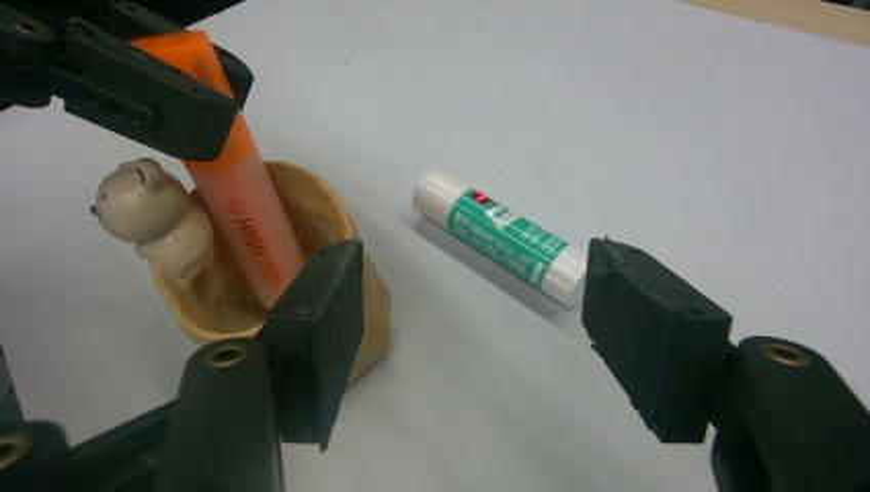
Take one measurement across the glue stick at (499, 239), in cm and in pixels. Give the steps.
Real span ≈ 2.5 cm
Edge pixels: (487, 258), (516, 213)
Span in pixels = sqrt((516 - 487)^2 + (258 - 213)^2) = 54 px
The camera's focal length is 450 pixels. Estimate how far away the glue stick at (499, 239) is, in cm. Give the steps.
Depth = focal length * real span / span in pixels = 450 * 2.5 / 54 = 20.8 cm
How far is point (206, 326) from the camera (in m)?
0.148
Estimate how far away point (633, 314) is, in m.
0.080
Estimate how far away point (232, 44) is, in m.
0.397
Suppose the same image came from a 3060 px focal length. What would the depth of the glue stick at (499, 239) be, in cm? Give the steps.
Depth = focal length * real span / span in pixels = 3060 * 2.5 / 54 = 141.7 cm
